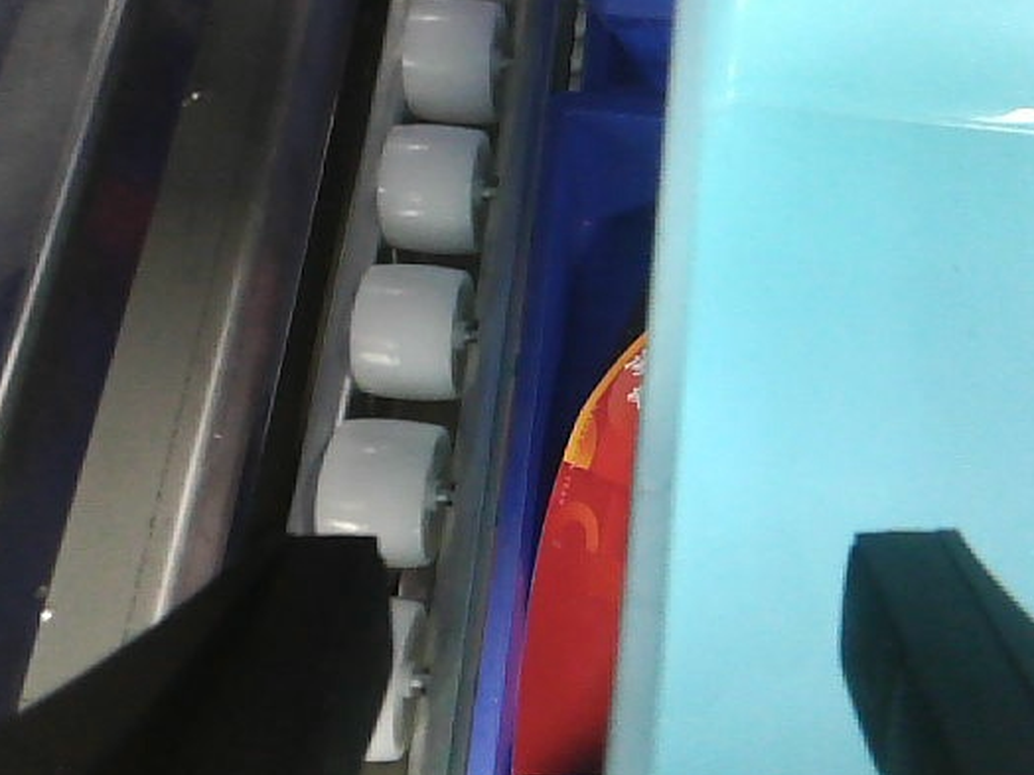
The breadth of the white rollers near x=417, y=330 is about 2.9 cm.
